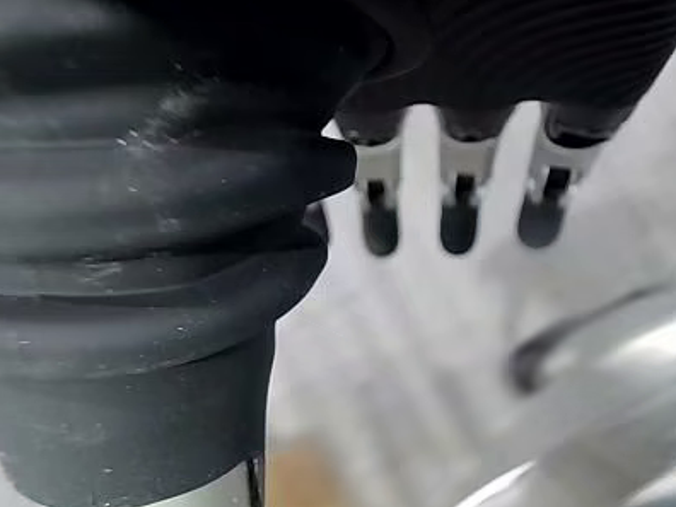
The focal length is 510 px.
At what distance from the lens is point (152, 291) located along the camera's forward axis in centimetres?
6.2

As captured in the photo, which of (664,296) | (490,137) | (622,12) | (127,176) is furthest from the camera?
(664,296)

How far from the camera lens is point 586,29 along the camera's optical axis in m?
0.082

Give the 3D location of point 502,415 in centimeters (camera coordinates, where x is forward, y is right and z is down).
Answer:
(55.3, 18.5, 18.2)

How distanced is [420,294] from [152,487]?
532mm

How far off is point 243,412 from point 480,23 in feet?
0.227

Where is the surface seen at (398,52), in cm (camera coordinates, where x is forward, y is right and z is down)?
(7.3, 0.8, -2.7)

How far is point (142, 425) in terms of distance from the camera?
0.071 m

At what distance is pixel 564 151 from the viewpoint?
137 millimetres

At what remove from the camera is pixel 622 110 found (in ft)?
0.359

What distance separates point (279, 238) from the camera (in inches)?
2.79

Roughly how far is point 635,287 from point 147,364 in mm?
568

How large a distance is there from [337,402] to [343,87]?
0.580m

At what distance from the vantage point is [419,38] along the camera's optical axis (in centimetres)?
7.1

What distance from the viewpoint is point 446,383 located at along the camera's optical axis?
0.575 metres

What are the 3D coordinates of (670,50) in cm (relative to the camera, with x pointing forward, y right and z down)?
(9.3, 6.1, -3.7)

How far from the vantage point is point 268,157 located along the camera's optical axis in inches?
2.44

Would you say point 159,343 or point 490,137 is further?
point 490,137

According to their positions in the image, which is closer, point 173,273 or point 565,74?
point 173,273

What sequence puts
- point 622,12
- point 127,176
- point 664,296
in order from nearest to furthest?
point 127,176 < point 622,12 < point 664,296

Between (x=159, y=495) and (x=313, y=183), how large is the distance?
5.1cm

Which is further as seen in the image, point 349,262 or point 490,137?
point 349,262

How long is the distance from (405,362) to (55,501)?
53.9 centimetres
